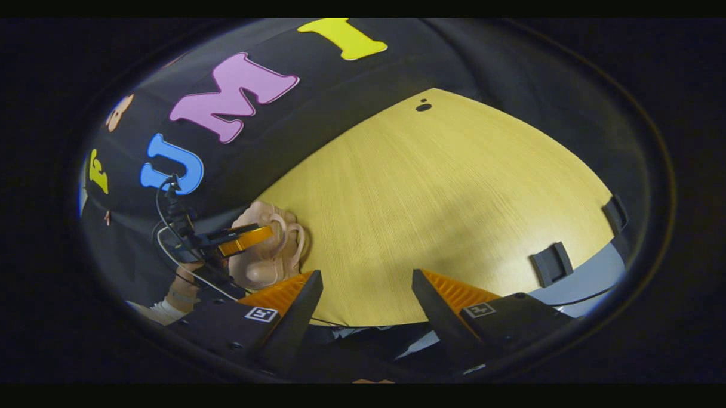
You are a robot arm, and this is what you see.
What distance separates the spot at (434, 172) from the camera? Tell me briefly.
The camera is separated from the spot at (434, 172) by 37.3 cm.
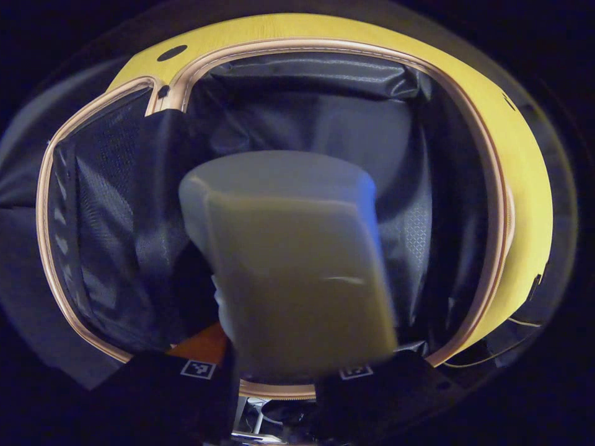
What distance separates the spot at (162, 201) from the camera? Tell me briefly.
The camera is separated from the spot at (162, 201) by 9.8 cm.
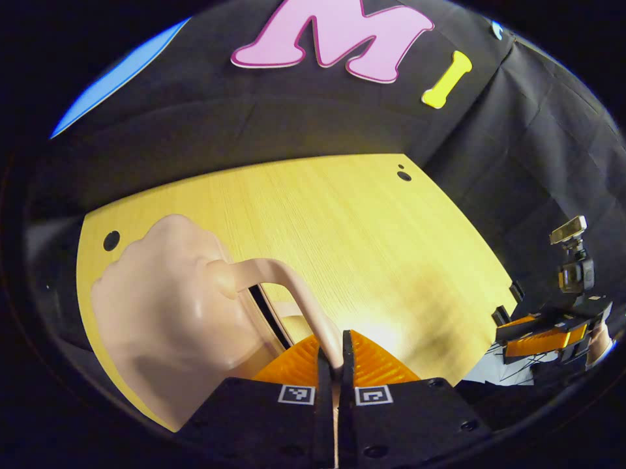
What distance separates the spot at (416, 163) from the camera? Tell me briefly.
The camera is separated from the spot at (416, 163) by 80.3 cm.
